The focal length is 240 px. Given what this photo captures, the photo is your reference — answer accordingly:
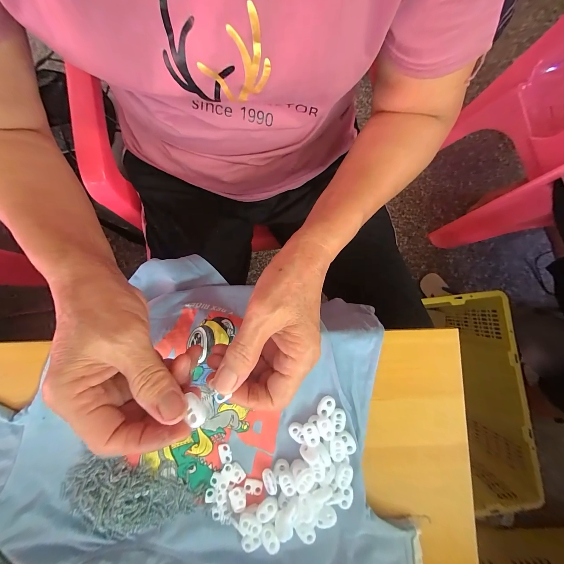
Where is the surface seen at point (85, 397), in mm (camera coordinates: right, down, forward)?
(-118, 69, 145)

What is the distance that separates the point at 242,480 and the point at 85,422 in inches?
6.78

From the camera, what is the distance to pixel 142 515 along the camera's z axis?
0.235 m

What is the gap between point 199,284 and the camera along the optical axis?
30.5cm

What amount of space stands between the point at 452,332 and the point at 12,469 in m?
0.475

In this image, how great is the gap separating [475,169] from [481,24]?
0.882 metres

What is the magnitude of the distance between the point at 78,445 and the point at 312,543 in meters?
0.253

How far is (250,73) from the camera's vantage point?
0.185m

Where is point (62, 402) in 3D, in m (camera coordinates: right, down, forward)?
(-0.128, 0.070, 0.140)

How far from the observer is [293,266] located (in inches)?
6.93

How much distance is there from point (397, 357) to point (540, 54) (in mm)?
754

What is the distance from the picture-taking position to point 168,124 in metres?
0.269

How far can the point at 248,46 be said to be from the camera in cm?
16.9

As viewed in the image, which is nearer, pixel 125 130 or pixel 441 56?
pixel 441 56

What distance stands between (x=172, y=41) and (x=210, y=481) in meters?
0.381

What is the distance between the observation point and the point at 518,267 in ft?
2.690

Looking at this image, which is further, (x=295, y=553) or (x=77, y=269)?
(x=295, y=553)

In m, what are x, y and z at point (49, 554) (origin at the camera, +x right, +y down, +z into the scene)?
(-0.223, 0.262, 0.232)

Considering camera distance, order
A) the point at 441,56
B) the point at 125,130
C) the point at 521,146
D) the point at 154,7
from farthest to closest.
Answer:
the point at 521,146 > the point at 125,130 > the point at 441,56 > the point at 154,7

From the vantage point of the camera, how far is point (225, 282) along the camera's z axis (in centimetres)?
32.6

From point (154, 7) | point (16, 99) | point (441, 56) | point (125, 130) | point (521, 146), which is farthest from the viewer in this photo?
point (521, 146)

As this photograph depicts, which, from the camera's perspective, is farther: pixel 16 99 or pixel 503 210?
pixel 503 210

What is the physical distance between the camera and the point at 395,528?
0.232 metres
